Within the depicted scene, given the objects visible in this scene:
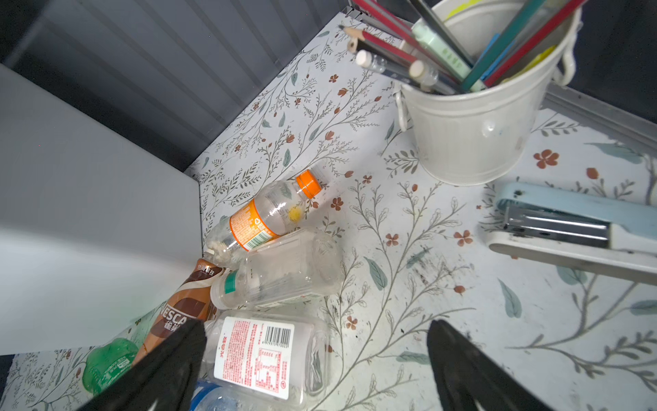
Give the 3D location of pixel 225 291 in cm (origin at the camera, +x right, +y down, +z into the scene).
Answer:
(-10.6, 10.0, 26.9)

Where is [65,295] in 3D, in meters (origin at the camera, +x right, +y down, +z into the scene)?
(-0.289, 0.103, 0.264)

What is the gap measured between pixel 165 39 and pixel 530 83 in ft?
1.620

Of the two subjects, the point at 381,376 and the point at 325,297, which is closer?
the point at 381,376

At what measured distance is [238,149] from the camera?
0.441 metres

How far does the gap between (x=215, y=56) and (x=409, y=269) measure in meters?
0.472

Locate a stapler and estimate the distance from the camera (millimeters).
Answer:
(576,231), 157 millimeters

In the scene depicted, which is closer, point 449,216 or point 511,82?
point 511,82

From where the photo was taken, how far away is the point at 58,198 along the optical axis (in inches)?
9.46

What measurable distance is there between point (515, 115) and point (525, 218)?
7.4 centimetres

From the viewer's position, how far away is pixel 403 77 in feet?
0.477

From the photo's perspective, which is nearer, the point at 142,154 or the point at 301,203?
the point at 301,203

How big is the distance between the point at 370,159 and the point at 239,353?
0.794 ft

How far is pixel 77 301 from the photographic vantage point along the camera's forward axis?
0.282 metres

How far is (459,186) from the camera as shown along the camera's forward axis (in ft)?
0.736

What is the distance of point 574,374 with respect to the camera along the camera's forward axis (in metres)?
0.149

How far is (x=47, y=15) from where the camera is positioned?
12.54 inches

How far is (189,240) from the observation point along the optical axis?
1.202ft
